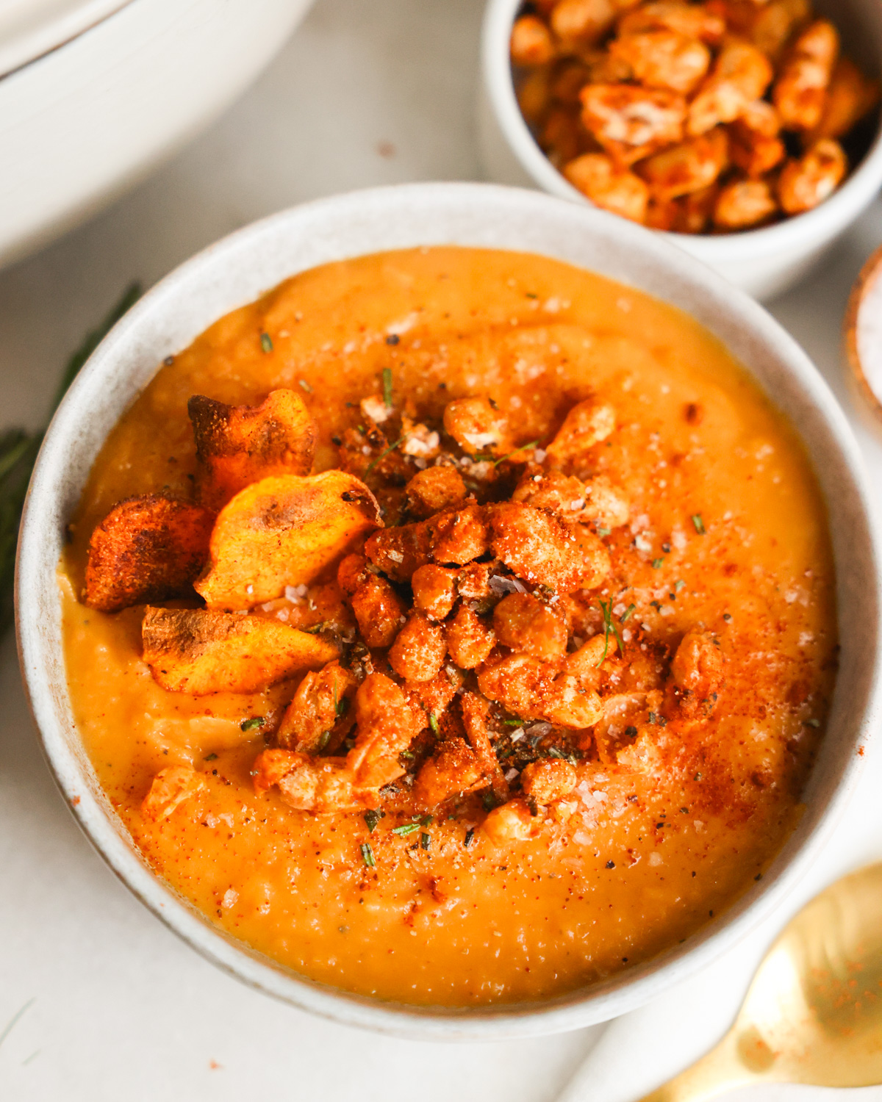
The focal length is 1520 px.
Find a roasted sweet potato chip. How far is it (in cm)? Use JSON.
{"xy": [225, 652], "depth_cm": 26.8}
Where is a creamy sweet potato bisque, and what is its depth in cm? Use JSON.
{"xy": [451, 628], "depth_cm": 26.7}
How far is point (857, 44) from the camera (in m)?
0.348
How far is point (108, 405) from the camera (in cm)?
28.4
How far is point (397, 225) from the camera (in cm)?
29.1
